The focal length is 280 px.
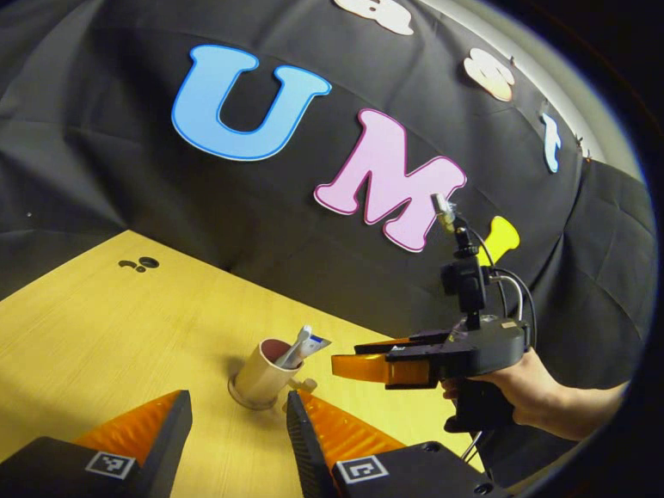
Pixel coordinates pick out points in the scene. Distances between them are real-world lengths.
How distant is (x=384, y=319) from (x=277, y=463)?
66.5 cm

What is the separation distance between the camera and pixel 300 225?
70.7 cm

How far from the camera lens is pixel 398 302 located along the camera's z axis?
860 mm

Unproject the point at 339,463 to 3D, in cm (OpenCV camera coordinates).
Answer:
(1.0, 7.9, 6.7)

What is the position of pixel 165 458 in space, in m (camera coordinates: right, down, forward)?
(-0.052, 0.086, 0.058)

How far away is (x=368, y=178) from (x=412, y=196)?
0.134 meters

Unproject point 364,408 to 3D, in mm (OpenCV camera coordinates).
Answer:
(97, 380, 506)

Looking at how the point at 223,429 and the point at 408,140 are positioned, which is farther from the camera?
the point at 408,140

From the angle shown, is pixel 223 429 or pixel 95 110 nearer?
pixel 223 429

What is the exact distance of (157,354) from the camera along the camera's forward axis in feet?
1.091

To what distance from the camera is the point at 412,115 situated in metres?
0.630

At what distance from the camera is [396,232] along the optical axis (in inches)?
29.64

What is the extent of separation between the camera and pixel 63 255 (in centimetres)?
48.9

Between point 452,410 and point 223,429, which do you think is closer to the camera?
point 223,429

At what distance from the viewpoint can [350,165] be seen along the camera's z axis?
65.6 centimetres

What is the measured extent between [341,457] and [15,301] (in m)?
0.492

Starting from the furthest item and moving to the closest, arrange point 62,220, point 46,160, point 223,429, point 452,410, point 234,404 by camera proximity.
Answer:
point 452,410 > point 62,220 > point 46,160 > point 234,404 > point 223,429

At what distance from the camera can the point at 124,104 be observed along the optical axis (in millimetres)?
455

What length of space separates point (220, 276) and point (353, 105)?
2.044ft

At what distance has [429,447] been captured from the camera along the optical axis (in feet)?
0.241

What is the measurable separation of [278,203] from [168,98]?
16.27 inches

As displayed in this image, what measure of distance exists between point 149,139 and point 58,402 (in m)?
0.660

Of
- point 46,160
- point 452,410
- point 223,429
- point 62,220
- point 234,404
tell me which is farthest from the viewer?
point 452,410
